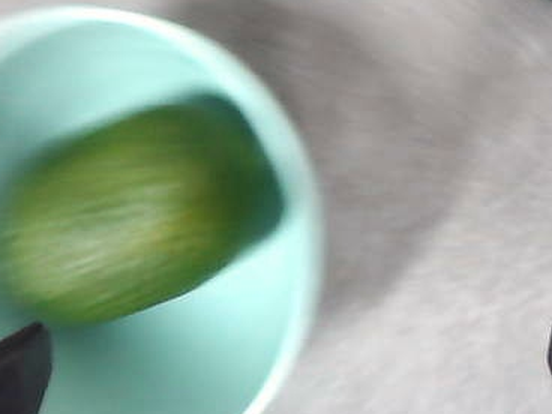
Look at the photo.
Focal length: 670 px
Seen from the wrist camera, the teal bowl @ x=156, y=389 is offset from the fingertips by 4.3 centimetres to the left.
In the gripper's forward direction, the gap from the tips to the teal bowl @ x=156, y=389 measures 6.1 centimetres.
